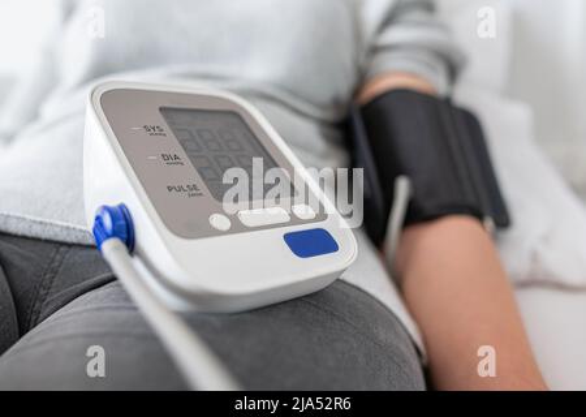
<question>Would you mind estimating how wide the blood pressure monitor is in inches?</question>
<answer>About 4.0 inches.</answer>
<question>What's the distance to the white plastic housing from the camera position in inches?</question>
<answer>About 15.4 inches.</answer>
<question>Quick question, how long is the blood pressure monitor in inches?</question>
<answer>About 5.9 inches.</answer>
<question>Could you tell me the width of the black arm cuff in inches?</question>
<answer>About 5.8 inches.</answer>
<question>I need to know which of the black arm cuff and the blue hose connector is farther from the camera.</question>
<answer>The black arm cuff.</answer>
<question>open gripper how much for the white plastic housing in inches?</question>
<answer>About 3.8 inches.</answer>
